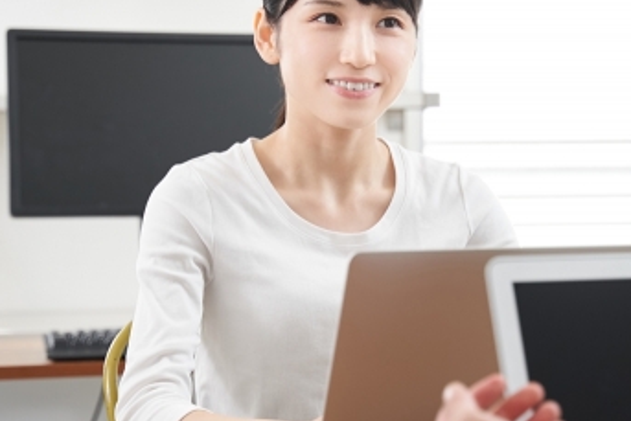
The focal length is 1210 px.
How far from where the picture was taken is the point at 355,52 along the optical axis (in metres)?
1.65

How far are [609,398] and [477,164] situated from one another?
2.22m

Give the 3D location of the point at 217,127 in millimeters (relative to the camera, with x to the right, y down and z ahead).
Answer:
(-201, -171, 2506)

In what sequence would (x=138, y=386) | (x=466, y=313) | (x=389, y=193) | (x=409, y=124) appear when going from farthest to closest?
(x=409, y=124) → (x=389, y=193) → (x=138, y=386) → (x=466, y=313)

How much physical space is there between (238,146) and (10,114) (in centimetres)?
85

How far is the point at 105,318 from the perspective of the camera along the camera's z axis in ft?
9.32

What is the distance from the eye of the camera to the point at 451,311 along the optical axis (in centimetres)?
103

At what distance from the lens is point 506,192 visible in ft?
10.3

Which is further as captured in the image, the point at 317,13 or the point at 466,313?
the point at 317,13

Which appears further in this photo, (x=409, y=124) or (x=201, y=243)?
(x=409, y=124)

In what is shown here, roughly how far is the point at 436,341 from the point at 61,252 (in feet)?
6.32

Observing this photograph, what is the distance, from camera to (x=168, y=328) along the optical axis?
1.48m

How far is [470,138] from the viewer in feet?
10.3

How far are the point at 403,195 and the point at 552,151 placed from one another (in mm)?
1561

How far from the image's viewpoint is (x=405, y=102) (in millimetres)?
2781

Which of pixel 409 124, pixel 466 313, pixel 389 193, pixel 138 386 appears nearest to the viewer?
pixel 466 313

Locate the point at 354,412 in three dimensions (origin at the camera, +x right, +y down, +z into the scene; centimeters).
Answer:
(3, 17, 104)

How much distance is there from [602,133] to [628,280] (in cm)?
233

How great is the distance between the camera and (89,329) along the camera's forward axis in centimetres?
257

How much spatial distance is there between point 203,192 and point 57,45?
3.19 ft

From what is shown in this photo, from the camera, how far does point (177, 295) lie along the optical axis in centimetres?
152

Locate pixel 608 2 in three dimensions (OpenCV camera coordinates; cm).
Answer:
(78, -56, 319)

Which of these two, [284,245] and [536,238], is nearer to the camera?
[284,245]
